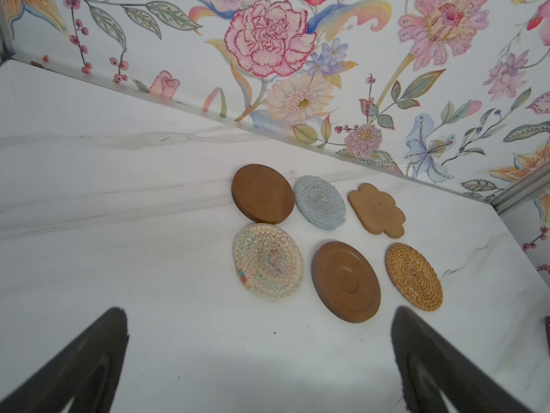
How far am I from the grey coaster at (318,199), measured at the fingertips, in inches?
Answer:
about 16.1 inches
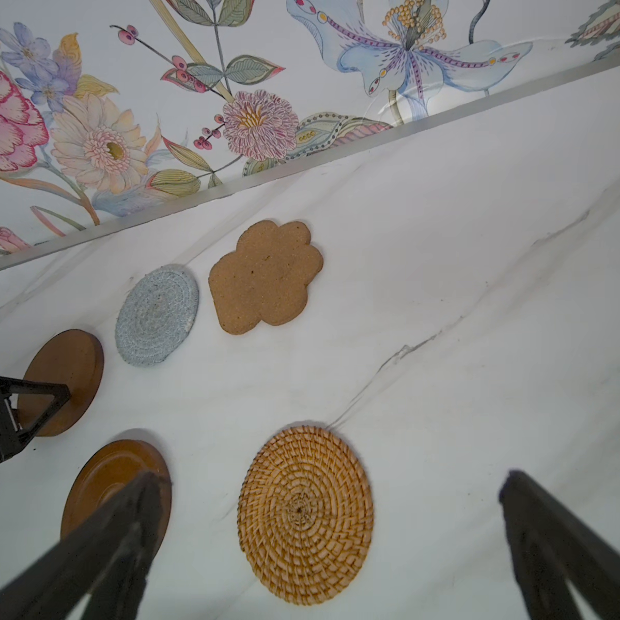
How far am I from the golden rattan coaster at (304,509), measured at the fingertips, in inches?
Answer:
about 7.6 inches
